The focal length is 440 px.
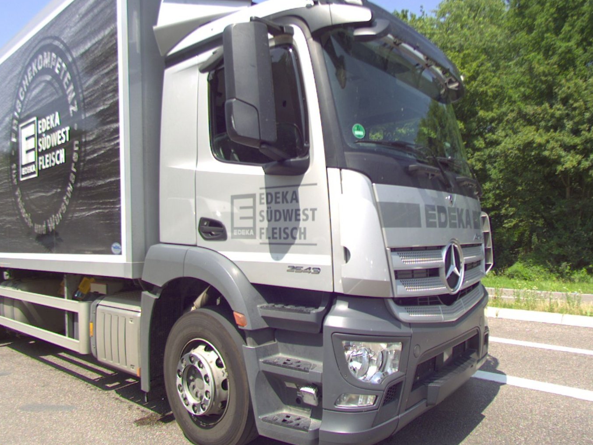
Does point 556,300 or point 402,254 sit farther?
point 556,300

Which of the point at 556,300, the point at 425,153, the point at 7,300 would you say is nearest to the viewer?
the point at 425,153

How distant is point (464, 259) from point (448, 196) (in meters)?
0.46

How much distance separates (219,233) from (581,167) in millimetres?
19970

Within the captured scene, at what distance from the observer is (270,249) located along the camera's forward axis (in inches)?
102

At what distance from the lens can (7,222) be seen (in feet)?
17.7

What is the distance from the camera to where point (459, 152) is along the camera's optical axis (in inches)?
122

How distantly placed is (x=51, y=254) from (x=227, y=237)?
268cm

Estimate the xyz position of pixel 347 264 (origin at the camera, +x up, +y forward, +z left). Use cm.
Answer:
(-23, 238, -28)

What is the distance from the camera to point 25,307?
18.0ft

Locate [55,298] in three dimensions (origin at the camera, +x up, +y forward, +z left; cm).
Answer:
(-97, 571, 314)

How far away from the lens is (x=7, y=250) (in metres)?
5.43

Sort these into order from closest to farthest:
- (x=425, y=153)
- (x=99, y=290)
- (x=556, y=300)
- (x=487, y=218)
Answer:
1. (x=425, y=153)
2. (x=487, y=218)
3. (x=99, y=290)
4. (x=556, y=300)

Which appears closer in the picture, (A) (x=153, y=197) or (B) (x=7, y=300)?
(A) (x=153, y=197)

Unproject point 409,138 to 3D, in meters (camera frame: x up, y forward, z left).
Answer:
(0.48, 2.59, -0.67)

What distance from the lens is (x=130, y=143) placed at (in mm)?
3424

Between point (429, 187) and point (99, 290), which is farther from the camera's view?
point (99, 290)

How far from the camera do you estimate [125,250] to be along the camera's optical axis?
352cm

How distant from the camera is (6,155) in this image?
17.5ft

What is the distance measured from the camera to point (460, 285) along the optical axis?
2920 millimetres

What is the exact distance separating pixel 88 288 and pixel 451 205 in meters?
4.37

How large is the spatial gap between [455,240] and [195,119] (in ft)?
6.54

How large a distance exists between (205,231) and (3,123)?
12.8ft
